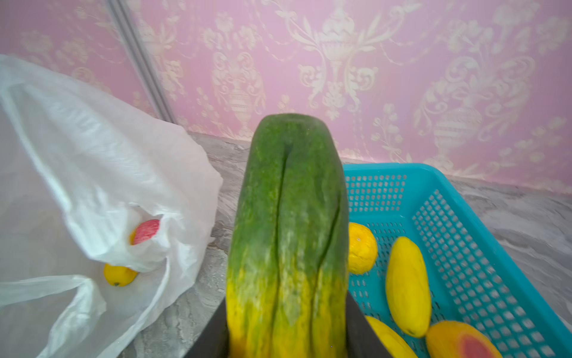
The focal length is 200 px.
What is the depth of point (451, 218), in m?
0.331
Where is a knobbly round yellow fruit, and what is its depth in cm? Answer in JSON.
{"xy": [362, 240], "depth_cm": 32.8}
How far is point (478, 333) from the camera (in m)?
0.238
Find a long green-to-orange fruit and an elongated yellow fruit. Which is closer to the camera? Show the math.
Long green-to-orange fruit: pixel (287, 274), depth: about 5.9 cm
Elongated yellow fruit: pixel (408, 292), depth: about 28.0 cm
Comparison: 5.9 < 28.0
Closer to the camera: long green-to-orange fruit
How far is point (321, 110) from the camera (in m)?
0.558
